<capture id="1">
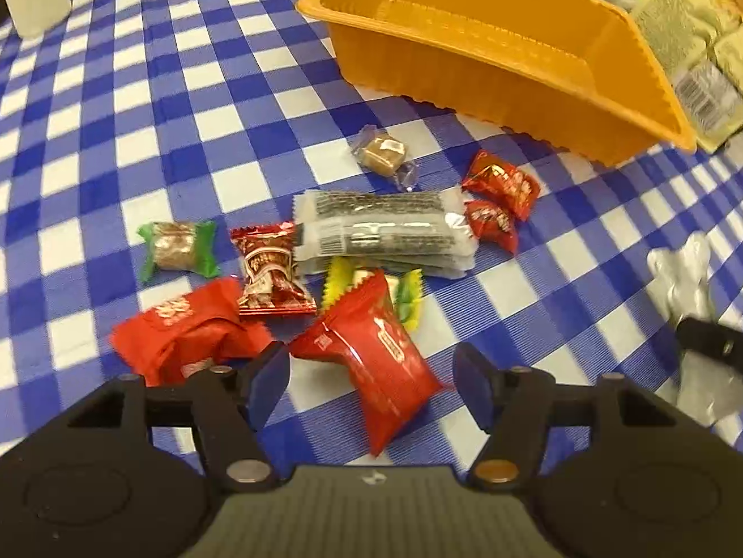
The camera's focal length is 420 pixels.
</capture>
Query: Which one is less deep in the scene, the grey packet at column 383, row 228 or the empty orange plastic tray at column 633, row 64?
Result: The nearer one is the grey packet.
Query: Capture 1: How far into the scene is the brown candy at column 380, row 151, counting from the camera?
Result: Somewhere near 237 mm.
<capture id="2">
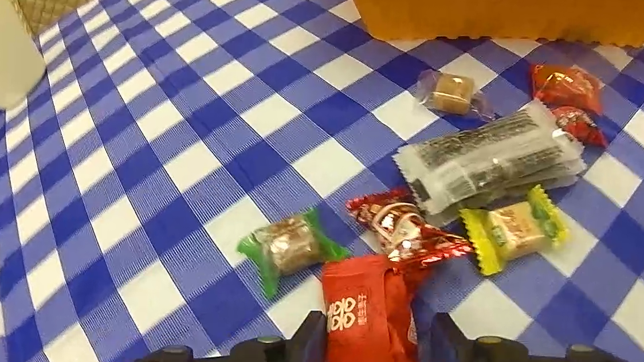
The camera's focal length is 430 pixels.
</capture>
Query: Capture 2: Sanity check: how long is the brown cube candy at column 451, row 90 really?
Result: It comes to about 40 mm.
